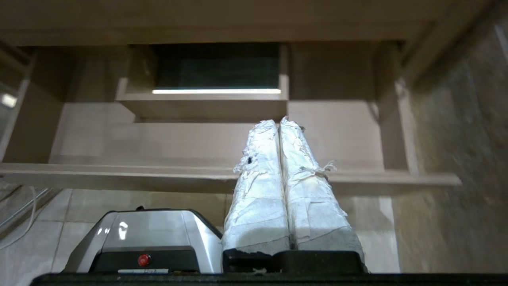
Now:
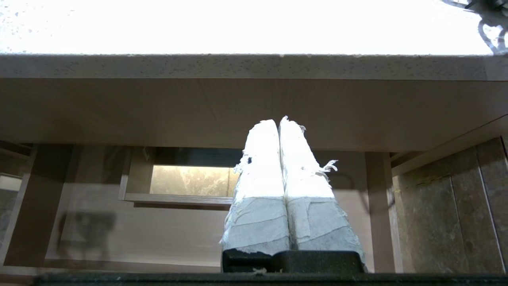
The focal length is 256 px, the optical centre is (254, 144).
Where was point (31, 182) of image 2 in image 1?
[30, 91]
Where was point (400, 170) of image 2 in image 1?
[410, 76]
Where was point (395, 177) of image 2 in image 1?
[405, 96]
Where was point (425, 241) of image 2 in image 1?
[438, 143]
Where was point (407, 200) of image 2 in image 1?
[418, 112]
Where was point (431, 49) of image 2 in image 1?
out of view
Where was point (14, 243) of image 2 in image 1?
[14, 144]
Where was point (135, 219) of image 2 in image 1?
[136, 133]
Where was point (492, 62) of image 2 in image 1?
out of view
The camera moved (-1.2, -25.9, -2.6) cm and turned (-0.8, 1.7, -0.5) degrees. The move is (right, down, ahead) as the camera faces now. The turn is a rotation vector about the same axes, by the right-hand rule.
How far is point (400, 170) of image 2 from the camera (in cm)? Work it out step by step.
In image 1: (410, 76)
Lens distortion: small
Without the rotation = (410, 76) rotated by (0.8, -1.7, 0.5) degrees = (401, 75)
Parallax in y = 75 - 170 = -95 px
Pixels from centre = 75 - 144 = -69 px
Depth = (focal length * move down - pixels from centre * move ahead) / parallax = (256 * (-25.9) - (-69) * (-2.6)) / (-95) = (-6630.4 - 179.4) / (-95) = -6809.8 / (-95) = 71.7 cm
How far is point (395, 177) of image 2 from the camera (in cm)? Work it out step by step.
In image 1: (405, 96)
Lens distortion: small
Without the rotation = (405, 96) rotated by (0.8, -1.7, 0.5) degrees = (396, 94)
Parallax in y = 94 - 177 = -83 px
Pixels from centre = 94 - 144 = -50 px
Depth = (focal length * move down - pixels from centre * move ahead) / parallax = (256 * (-25.9) - (-50) * (-2.6)) / (-83) = (-6630.4 - 130) / (-83) = -6760.4 / (-83) = 81.5 cm
